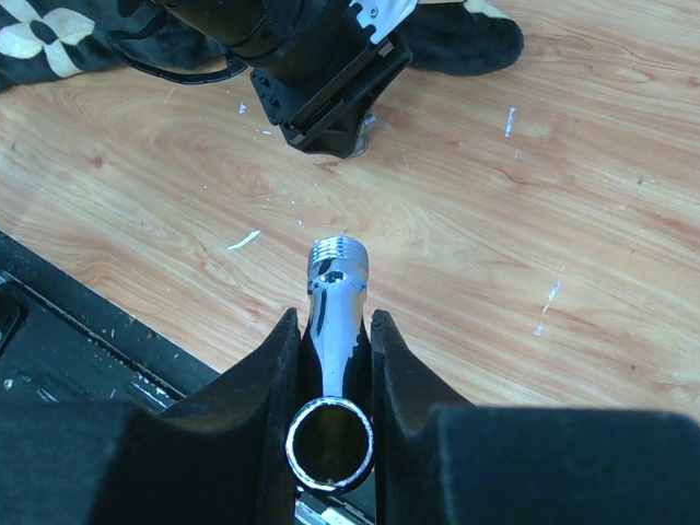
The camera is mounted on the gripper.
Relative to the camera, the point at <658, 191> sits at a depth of 333 millimetres.
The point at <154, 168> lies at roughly 476 millimetres from the camera.
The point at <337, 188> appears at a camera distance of 410 millimetres.
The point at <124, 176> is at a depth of 486 millimetres.
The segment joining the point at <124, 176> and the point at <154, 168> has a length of 38 millimetres.
